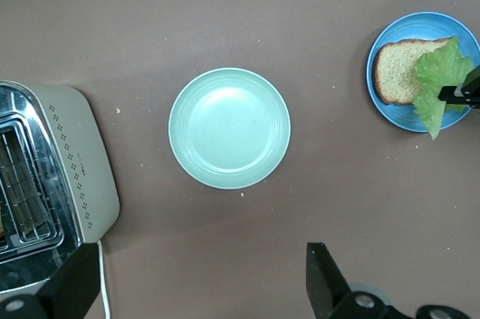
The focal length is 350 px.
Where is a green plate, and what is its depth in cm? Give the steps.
Pixel: (228, 118)
Edges: (168, 128), (290, 128)
Size in pixels = 290 - 168 = 122 px
Real size ≈ 19.9 cm
Depth = focal length × real size / size in pixels = 350 × 19.9 / 122 = 57.1 cm
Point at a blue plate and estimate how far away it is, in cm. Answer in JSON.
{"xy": [429, 25], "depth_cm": 58.6}
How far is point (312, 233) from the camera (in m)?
0.609
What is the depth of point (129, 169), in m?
0.598
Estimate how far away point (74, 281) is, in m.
0.125
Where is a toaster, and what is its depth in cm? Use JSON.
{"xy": [33, 134], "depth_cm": 41.1}
